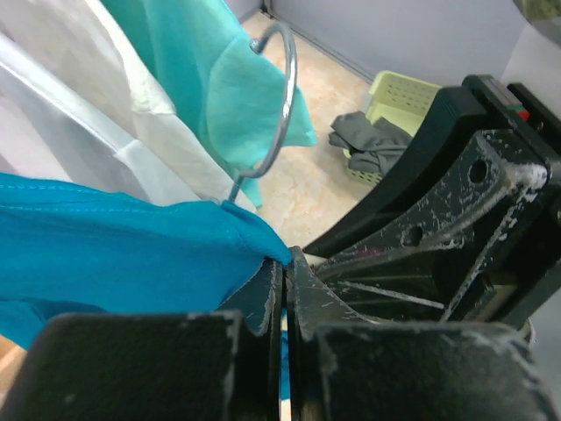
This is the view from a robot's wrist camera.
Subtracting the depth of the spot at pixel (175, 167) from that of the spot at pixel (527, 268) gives -22 centimetres.
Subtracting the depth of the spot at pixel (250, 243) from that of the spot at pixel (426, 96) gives 51 centimetres.
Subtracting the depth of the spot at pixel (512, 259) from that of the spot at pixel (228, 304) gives -4 centimetres.
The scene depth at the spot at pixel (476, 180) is 10 centimetres.
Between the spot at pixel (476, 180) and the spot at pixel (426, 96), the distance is 63 centimetres.
